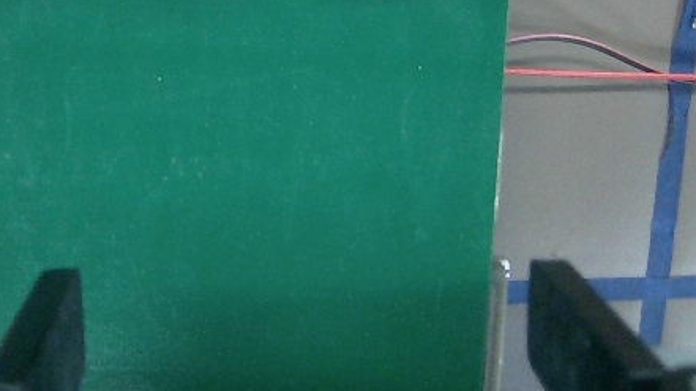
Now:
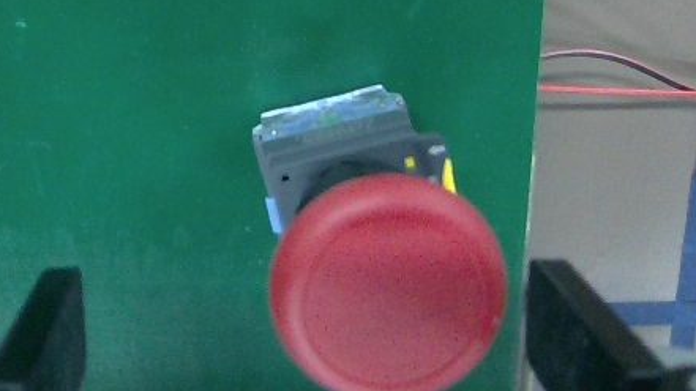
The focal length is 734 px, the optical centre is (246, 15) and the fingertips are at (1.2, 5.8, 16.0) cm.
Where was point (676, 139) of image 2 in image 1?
[643, 120]
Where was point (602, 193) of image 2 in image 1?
[571, 172]
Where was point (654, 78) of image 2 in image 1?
[621, 61]
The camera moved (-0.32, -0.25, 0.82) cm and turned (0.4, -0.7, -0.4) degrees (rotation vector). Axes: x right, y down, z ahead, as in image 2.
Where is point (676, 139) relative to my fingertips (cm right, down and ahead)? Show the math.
Match in image 1: (643, 120)
Lens distortion: small
Corrected for the turn = (643, 120) rotated by (-0.4, 0.7, 0.4) degrees = (654, 129)
Disparity in x = 654 - 676 = -22 px
Pixels from centre = 654 - 246 = 408 px
Depth = (focal length * move right - pixels from centre * move ahead) / disparity = (734 * (-0.32) - 408 * 0.82) / (-22) = (-234.88 - 334.56) / (-22) = -569.44 / (-22) = 25.9 cm
Right of the camera = (x - centre x) * depth / focal length = (676 - 246) * 25.9 / 734 = 15.2 cm
Down from the camera = (y - centre y) * depth / focal length = (139 - 15) * 25.9 / 734 = 4.4 cm
Offset = (right, down, depth) - fingertips = (15.2, 4.4, 25.9) - (1.2, 5.8, 16.0) = (14.0, -1.4, 9.9) cm
Would the fingertips close on that exact spot? no
